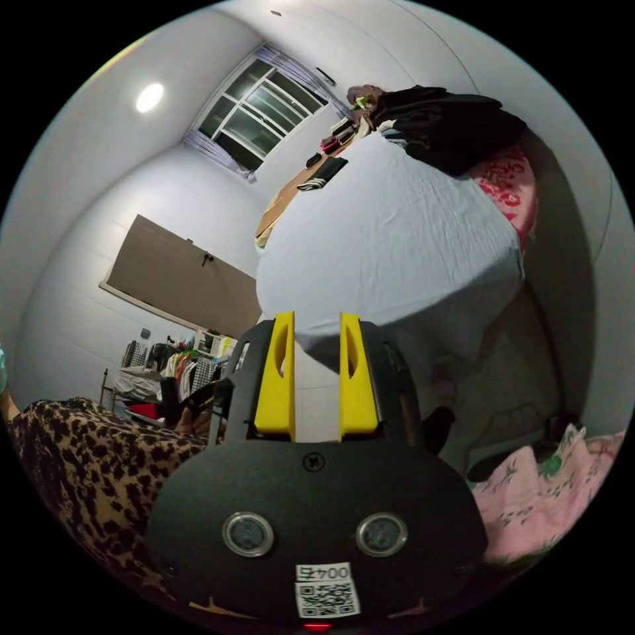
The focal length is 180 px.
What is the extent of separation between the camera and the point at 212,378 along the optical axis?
59.33 inches

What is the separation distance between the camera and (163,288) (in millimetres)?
2046

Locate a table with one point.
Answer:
(397, 251)

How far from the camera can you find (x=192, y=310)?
2434mm

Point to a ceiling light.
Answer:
[149,97]

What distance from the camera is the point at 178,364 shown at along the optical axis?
144.8 cm

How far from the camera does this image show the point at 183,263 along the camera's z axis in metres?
2.082

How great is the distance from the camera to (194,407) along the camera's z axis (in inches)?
28.17

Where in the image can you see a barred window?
(261, 109)

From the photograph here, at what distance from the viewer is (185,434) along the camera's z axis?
602mm
